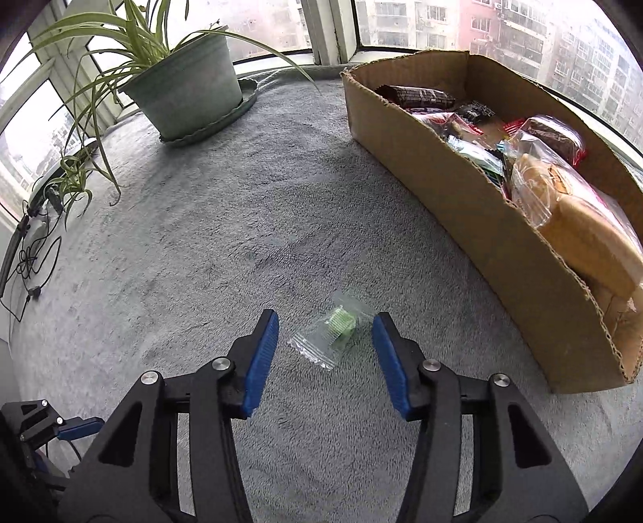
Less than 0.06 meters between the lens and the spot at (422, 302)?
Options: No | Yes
No

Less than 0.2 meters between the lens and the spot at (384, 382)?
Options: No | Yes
Yes

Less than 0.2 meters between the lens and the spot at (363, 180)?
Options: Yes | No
Yes

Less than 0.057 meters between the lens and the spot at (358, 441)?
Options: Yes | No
No

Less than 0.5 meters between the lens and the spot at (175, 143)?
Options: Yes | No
Yes

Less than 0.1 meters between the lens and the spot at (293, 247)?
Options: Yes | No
No

